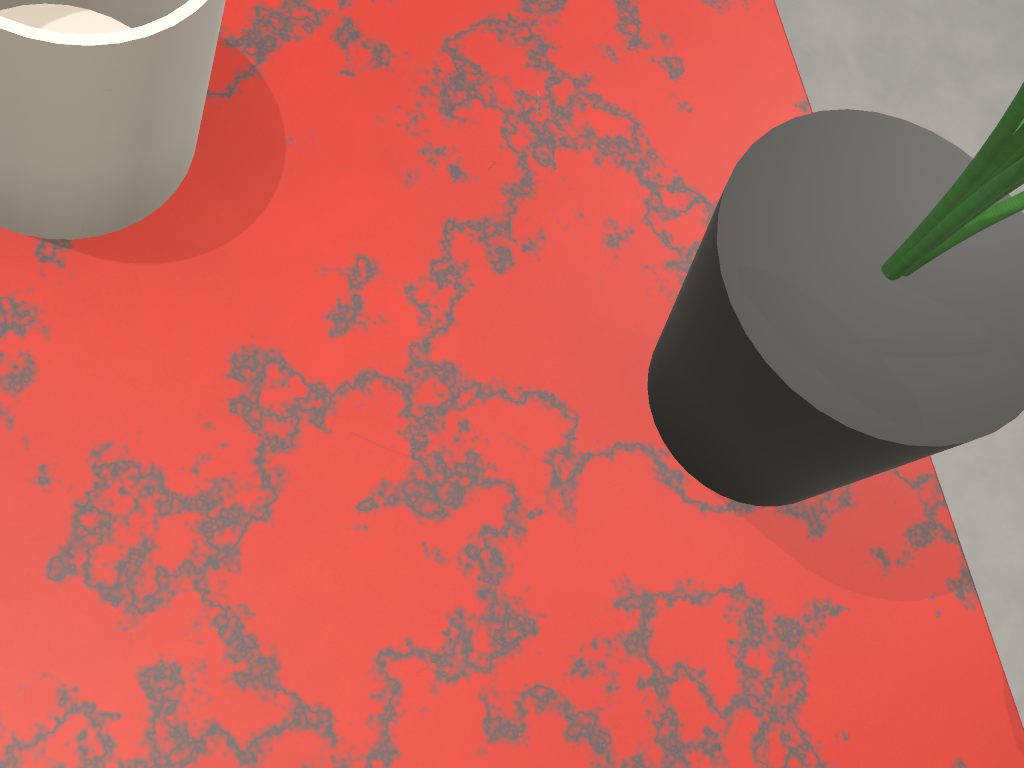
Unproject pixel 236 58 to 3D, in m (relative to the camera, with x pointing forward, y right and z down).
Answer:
(0.470, -0.081, -0.096)

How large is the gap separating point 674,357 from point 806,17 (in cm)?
108.9

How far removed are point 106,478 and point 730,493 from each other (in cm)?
17.2

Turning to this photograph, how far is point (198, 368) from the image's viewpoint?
42.8cm

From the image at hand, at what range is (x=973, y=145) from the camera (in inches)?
56.78

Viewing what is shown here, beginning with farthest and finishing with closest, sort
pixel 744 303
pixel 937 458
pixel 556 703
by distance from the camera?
pixel 937 458
pixel 556 703
pixel 744 303

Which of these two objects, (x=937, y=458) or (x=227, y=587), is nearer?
(x=227, y=587)

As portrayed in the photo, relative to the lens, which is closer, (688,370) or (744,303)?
(744,303)

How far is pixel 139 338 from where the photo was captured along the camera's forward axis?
16.79 inches

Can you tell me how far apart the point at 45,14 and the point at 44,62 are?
10.5 cm

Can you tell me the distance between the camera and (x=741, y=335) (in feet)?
1.25

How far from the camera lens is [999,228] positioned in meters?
0.41

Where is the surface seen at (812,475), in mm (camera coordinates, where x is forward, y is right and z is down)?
(418, 79, 24)

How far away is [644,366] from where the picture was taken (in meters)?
0.47

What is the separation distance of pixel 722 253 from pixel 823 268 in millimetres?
27

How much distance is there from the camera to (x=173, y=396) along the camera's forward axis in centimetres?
42.3

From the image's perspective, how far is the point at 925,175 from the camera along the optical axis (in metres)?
0.41

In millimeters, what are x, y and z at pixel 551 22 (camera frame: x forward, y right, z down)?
(509, 13, -115)

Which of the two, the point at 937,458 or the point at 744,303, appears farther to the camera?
the point at 937,458

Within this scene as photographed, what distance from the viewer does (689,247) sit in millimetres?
489

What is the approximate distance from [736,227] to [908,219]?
0.161ft

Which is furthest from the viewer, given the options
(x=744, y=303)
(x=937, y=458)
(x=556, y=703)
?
(x=937, y=458)

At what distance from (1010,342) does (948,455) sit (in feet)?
3.05
